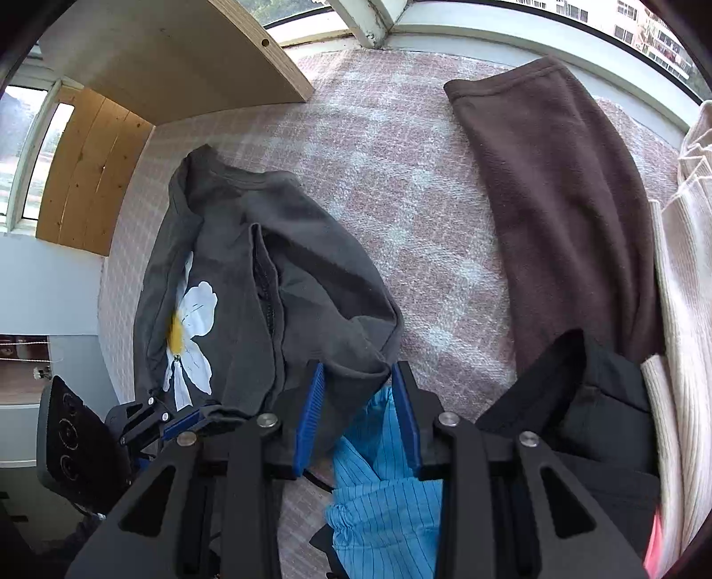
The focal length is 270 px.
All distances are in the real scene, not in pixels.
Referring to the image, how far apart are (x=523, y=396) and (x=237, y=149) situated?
320 millimetres

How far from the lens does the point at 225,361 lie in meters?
0.21

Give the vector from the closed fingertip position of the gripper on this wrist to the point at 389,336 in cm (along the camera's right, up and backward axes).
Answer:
(1.7, 1.4, -2.1)

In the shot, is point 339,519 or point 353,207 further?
point 353,207

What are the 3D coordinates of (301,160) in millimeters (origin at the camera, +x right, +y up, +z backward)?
(-45, 110, -198)

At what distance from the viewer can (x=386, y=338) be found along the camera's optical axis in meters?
0.15

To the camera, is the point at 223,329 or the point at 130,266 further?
the point at 130,266

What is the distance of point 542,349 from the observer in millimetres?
113

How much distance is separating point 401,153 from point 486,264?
91 mm

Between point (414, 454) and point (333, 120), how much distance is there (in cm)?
22.5

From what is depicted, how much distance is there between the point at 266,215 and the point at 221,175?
91 mm

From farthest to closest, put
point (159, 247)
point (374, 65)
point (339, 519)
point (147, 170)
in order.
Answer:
point (147, 170) > point (159, 247) > point (374, 65) > point (339, 519)

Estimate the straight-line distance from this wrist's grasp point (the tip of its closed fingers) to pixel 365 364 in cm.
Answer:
1.2

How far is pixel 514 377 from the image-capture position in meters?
0.13

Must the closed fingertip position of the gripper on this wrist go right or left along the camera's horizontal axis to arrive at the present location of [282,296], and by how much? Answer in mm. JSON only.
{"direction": "left", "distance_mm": 51}

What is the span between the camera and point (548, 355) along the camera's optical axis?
0.352 ft

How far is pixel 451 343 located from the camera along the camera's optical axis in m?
0.14

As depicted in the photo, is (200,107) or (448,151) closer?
(448,151)

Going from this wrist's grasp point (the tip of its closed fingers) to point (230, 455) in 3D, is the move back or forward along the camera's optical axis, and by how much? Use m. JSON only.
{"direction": "back", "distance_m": 0.071}

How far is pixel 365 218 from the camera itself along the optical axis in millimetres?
172

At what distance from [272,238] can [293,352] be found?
81mm

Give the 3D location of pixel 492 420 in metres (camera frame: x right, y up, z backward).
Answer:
(0.068, -0.062, -0.115)

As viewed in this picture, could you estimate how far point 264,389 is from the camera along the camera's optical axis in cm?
17.6

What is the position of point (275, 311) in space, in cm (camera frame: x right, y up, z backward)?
(-5.6, -1.0, -18.2)

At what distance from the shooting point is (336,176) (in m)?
0.18

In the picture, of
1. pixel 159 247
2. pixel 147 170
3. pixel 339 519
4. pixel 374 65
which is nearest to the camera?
pixel 339 519

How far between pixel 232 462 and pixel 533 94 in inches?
9.17
